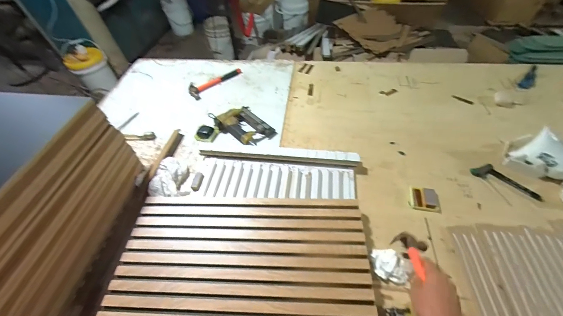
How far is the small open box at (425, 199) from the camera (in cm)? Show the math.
Edge pixels: (409, 202), (439, 202)
True span ~ 8.3 cm
Span in the image = 439 - 409 = 30 px
Focal length ~ 240 px
Distance = focal length * true span / span in the image = 240 * 8.3 / 30 = 66.4 cm
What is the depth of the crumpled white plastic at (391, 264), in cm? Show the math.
Edge pixels: (372, 266), (412, 266)
True span ~ 9.3 cm
Span in the image = 412 - 372 = 40 px
Distance = focal length * true span / span in the image = 240 * 9.3 / 40 = 55.8 cm
